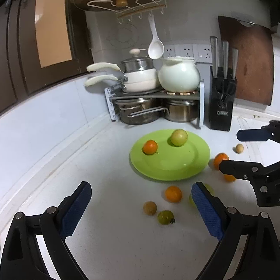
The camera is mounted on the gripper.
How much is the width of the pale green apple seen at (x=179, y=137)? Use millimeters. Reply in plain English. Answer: The pale green apple seen at (x=179, y=137) is approximately 48 mm in width.
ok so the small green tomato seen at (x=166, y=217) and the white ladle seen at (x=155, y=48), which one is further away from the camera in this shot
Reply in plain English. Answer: In this photo, of the small green tomato seen at (x=166, y=217) and the white ladle seen at (x=155, y=48), the more distant one is the white ladle.
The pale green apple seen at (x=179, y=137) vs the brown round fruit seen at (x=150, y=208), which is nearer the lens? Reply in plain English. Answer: Of the pale green apple seen at (x=179, y=137) and the brown round fruit seen at (x=150, y=208), nearest the camera position is the brown round fruit.
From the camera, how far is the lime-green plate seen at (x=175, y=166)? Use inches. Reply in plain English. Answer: The estimated depth of the lime-green plate seen at (x=175, y=166) from the camera is 12.7 in.
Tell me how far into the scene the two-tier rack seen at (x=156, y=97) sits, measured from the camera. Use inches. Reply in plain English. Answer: The depth of the two-tier rack seen at (x=156, y=97) is 17.7 in.
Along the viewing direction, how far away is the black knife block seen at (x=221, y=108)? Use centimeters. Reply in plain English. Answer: The black knife block seen at (x=221, y=108) lies at roughly 38.9 cm from the camera.
